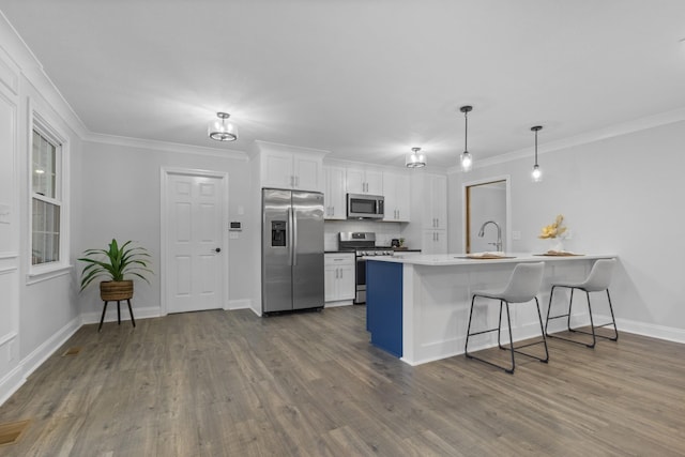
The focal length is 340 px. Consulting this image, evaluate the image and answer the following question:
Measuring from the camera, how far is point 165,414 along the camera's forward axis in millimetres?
2039

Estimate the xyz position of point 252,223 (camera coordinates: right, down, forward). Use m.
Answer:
(-1.34, -0.08, 5.08)

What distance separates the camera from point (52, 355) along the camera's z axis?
302cm

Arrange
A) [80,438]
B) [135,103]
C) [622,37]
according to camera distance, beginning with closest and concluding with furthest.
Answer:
1. [80,438]
2. [622,37]
3. [135,103]

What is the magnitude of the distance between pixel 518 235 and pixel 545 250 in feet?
1.44

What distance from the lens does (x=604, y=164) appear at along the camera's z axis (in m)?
4.09

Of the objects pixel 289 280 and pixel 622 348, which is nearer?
pixel 622 348

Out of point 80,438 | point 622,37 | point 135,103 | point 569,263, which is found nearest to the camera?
point 80,438

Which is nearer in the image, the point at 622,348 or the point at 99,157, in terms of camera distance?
the point at 622,348

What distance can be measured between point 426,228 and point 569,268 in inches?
95.5

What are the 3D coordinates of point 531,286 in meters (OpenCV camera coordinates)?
(1.53, 0.47, 2.79)

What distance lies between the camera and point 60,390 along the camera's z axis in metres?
2.37

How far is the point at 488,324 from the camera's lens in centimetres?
327

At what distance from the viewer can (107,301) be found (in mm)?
3904

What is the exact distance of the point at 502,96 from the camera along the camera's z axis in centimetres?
315

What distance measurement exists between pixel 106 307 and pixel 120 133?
211 cm

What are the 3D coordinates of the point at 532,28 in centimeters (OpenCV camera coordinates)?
(118, -124, 213)

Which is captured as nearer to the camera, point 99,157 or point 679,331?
point 679,331

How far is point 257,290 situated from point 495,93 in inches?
147

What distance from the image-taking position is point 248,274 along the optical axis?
5125 mm

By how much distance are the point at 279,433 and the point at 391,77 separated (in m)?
2.60

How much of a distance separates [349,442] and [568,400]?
1488 millimetres

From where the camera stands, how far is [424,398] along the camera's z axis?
223cm
